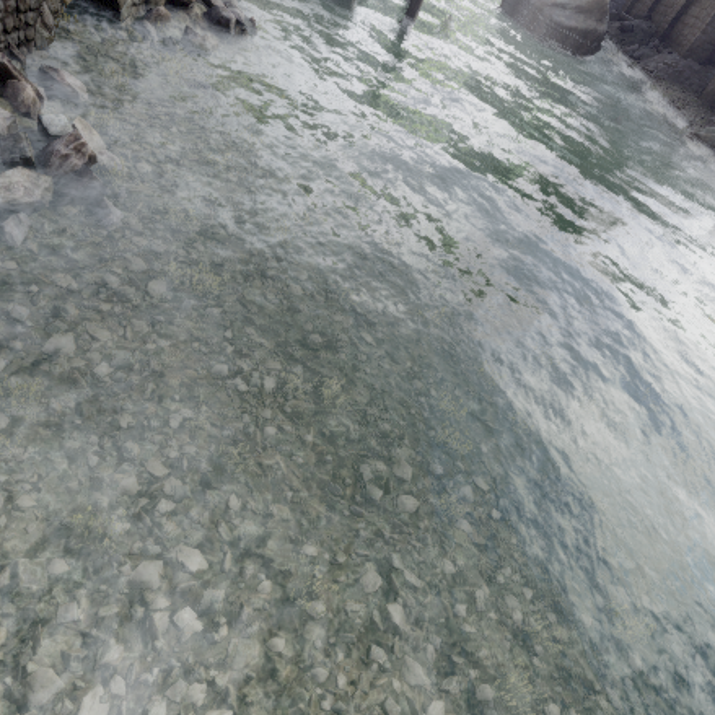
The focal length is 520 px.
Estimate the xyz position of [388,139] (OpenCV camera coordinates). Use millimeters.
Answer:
(647, -5062, 12785)

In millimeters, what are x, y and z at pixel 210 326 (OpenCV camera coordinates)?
(-1710, -345, 5909)

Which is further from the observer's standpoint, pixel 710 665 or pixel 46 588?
pixel 710 665

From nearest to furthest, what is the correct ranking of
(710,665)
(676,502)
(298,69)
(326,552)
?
1. (326,552)
2. (710,665)
3. (676,502)
4. (298,69)

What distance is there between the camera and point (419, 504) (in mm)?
5561

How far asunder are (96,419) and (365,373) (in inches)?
129

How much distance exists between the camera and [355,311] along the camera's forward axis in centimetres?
744

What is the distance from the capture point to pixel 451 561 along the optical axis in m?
5.20

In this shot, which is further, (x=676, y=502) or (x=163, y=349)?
(x=676, y=502)

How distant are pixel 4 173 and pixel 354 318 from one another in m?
4.42

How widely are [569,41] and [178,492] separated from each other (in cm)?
3855

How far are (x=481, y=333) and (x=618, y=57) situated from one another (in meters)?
35.6

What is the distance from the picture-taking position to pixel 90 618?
3384 millimetres

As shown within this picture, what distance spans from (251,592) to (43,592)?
5.08 ft

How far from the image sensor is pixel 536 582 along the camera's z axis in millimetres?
5546

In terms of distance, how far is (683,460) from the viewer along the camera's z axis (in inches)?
327

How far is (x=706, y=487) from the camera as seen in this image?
324 inches

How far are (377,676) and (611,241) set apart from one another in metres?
13.4

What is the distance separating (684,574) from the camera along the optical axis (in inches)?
261

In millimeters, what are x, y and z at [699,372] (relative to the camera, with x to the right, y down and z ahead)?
(6542, 341, 10871)

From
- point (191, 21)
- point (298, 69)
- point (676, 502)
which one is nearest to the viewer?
point (676, 502)

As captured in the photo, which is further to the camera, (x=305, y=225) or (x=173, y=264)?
(x=305, y=225)

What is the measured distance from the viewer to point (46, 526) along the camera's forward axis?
364 cm
